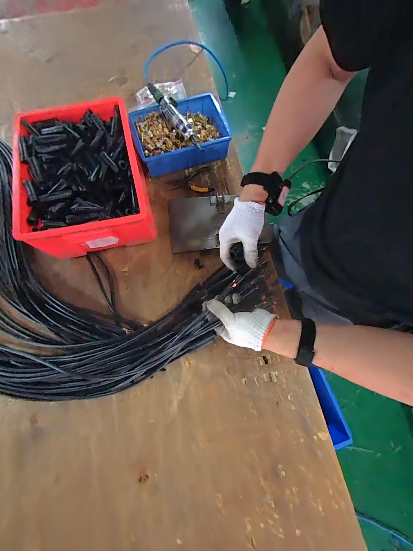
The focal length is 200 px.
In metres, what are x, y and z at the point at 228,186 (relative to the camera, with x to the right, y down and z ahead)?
(0.074, -0.299, 0.676)

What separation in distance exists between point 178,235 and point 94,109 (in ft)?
1.42

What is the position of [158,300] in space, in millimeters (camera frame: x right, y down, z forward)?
(-137, 72, 575)

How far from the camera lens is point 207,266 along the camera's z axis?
0.60 meters

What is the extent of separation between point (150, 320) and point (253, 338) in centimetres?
30.6

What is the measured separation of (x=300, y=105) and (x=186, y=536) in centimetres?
91.7

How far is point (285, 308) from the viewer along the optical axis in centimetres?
55.6

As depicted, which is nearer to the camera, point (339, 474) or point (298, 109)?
point (298, 109)

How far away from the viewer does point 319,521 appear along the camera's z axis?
0.45m

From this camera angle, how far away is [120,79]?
0.79 metres

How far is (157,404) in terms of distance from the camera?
511 millimetres

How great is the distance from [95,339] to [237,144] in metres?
1.81

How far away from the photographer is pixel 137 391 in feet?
1.69

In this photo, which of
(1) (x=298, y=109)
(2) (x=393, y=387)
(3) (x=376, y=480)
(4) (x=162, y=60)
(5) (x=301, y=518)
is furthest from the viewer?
(3) (x=376, y=480)

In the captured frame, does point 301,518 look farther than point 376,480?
No

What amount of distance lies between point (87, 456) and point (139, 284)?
1.549ft

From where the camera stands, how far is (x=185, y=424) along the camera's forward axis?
0.50 meters

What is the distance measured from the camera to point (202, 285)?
575 millimetres

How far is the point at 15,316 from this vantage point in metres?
0.56

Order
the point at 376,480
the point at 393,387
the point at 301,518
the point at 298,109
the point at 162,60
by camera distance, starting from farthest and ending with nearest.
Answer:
the point at 376,480 > the point at 162,60 > the point at 301,518 > the point at 298,109 > the point at 393,387

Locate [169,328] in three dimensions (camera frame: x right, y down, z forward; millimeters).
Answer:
(-95, 135, 513)

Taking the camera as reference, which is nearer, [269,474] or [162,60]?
[269,474]

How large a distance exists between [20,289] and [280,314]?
730 mm
